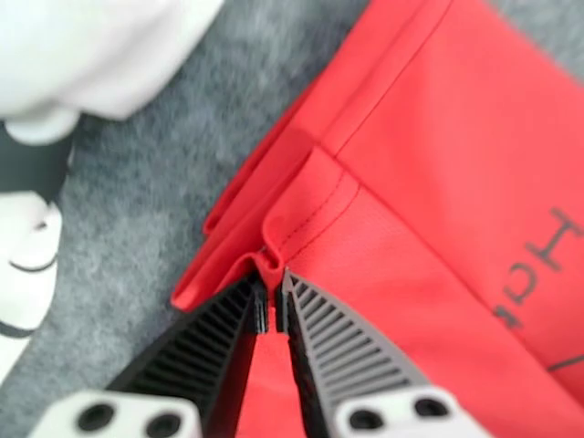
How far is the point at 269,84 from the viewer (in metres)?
0.130

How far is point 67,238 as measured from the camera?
0.440 feet

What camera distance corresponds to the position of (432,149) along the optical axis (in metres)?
0.141

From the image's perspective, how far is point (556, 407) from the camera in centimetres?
15.8

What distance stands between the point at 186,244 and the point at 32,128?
0.055 meters

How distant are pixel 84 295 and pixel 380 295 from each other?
0.101 m

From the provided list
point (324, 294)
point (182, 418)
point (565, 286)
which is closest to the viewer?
point (182, 418)

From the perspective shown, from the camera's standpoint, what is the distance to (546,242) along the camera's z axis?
0.149 meters

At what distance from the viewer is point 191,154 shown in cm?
13.2

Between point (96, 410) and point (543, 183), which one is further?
point (543, 183)

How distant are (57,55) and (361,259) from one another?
107mm

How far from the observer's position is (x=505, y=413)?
15.6 cm

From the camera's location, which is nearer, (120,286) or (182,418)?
(182,418)

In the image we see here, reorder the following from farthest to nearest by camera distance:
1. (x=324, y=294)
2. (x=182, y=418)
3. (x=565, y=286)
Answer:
(x=565, y=286)
(x=324, y=294)
(x=182, y=418)

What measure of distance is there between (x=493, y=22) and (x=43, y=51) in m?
0.132

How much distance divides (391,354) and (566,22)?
0.126 meters

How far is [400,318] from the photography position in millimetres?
149

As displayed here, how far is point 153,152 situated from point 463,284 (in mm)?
117

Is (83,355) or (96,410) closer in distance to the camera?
(96,410)

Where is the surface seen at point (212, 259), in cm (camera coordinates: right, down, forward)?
(-2.4, 1.5, 13.4)

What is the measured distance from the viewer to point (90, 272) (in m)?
0.137

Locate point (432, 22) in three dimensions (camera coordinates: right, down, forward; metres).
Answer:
(0.047, -0.061, 0.133)

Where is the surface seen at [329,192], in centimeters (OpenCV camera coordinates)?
(1.5, -0.7, 13.9)
